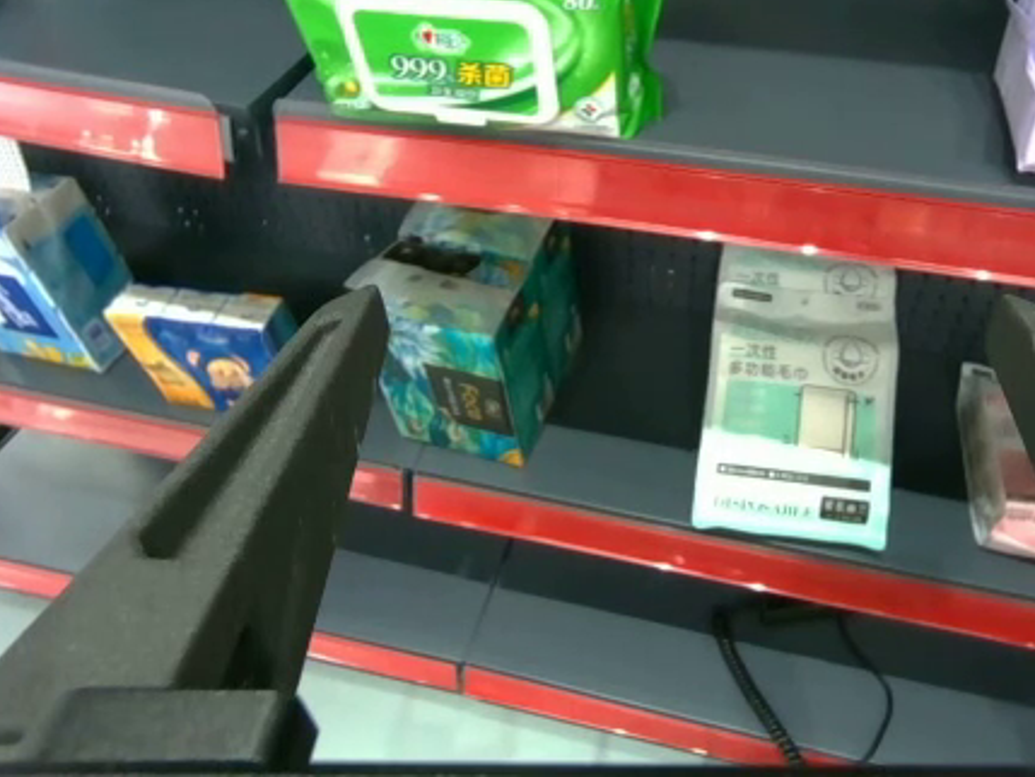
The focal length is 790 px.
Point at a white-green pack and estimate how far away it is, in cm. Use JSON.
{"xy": [792, 478], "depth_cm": 69.9}
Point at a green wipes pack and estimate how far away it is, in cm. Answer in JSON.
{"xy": [476, 18], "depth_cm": 39.0}
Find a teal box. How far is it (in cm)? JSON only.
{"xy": [15, 247], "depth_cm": 68.3}
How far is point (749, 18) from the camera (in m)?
0.55
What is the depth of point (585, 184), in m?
0.45
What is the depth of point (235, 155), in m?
0.47
